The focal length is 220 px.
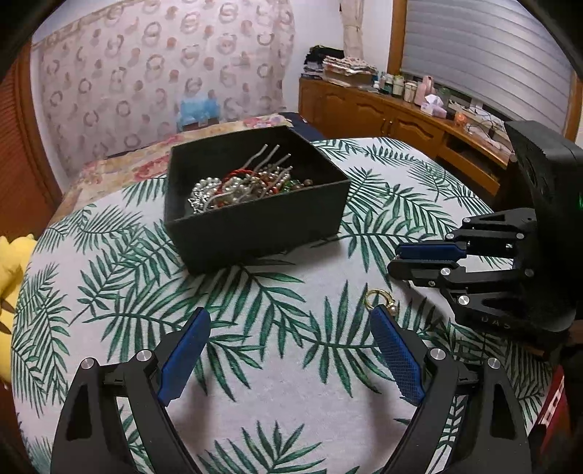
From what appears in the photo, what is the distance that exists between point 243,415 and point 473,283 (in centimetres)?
15.5

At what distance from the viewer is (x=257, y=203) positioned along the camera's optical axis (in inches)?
5.18

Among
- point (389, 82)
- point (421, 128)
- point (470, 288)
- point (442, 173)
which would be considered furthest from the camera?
point (389, 82)

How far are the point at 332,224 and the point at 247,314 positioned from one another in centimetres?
9.5

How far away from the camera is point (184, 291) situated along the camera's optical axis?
0.15 m

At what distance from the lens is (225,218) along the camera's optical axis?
13.0 centimetres

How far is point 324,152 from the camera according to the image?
0.989ft

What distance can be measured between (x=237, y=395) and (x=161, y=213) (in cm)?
18.9

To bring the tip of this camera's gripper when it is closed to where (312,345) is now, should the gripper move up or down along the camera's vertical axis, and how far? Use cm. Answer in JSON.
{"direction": "down", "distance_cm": 2.5}

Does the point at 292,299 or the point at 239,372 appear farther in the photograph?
the point at 292,299

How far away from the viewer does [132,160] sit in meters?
0.93

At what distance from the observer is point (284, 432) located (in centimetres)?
9.4

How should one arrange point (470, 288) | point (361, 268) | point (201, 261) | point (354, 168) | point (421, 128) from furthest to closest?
point (421, 128) → point (354, 168) → point (361, 268) → point (201, 261) → point (470, 288)

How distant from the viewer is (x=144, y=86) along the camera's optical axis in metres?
1.15

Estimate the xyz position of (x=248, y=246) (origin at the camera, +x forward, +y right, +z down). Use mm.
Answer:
(157, -30, -2)

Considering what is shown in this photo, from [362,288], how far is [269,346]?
0.260ft

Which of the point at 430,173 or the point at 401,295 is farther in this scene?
the point at 430,173

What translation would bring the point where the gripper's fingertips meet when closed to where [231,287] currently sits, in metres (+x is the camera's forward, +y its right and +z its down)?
(0.025, -0.043, -0.007)

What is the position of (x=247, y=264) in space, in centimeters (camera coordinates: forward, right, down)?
(16.9, -3.3, 1.2)

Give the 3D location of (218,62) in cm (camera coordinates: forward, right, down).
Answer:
(132.1, -60.9, -155.0)

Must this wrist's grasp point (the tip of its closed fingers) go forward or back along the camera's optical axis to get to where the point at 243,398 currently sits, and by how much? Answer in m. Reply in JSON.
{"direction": "back", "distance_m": 0.024}

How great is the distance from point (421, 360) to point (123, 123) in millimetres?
2151

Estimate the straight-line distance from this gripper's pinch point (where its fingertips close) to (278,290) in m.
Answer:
0.03

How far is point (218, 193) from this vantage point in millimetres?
184

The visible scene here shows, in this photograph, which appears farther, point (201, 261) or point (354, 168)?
point (354, 168)

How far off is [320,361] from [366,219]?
14.1 centimetres

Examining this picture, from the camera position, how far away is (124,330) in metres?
0.12
